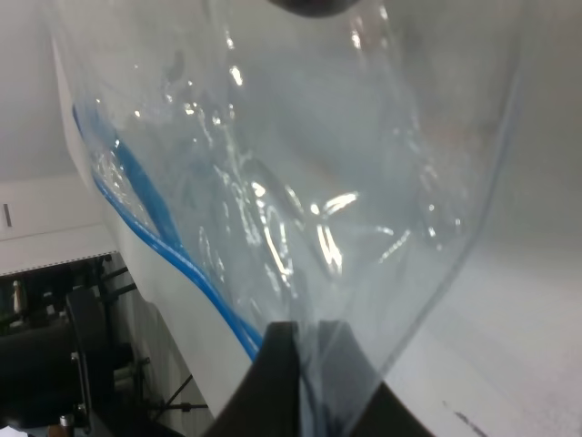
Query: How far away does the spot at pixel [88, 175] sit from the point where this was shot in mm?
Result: about 742 millimetres
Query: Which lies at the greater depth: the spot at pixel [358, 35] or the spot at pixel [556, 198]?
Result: the spot at pixel [358, 35]
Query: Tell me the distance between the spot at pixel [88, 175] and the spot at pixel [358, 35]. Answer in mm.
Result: about 636 millimetres
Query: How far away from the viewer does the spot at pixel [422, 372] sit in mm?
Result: about 178 millimetres
